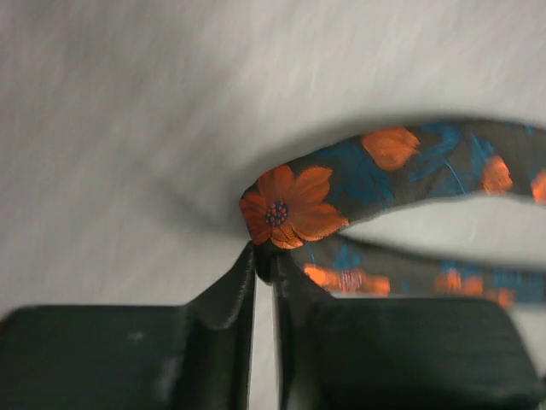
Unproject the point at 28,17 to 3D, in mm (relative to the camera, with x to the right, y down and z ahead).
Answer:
(-80, -62, 109)

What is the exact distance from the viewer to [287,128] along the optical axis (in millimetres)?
140

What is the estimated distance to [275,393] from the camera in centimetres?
22.1

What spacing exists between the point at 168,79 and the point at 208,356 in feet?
0.349

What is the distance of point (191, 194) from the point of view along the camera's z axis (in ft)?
0.483

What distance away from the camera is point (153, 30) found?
11.6cm

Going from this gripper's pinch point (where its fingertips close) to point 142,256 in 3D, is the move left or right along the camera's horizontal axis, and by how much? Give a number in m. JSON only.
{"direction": "left", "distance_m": 0.059}

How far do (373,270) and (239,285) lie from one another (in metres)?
0.098

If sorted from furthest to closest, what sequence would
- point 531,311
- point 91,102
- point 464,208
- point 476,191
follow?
point 531,311, point 464,208, point 476,191, point 91,102

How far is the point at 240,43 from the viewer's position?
12.2cm

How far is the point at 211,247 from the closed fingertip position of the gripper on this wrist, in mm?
29

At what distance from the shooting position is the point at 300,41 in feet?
0.412

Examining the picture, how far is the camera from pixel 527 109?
0.154 m

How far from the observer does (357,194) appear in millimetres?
138

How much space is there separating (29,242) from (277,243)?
10.9cm

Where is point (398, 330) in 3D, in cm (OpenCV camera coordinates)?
(1.2, 1.2, 3.2)

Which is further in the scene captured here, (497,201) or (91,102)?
(497,201)

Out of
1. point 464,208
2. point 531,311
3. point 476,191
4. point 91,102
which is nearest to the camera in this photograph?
point 91,102

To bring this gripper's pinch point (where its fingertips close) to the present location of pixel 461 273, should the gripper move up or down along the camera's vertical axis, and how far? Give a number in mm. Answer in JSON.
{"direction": "down", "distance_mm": 19}

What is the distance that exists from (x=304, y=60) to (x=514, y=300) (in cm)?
19.1

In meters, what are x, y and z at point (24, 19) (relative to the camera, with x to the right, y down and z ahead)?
(-0.082, -0.061, 0.109)

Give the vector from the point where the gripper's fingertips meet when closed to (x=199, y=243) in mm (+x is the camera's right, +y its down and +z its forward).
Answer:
(-32, -1, 10)

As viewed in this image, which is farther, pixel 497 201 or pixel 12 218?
pixel 497 201

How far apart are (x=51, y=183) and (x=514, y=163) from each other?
0.655ft

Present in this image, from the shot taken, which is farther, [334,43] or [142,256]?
[142,256]

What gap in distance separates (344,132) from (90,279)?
0.136m

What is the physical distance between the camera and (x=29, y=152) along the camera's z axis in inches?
5.04
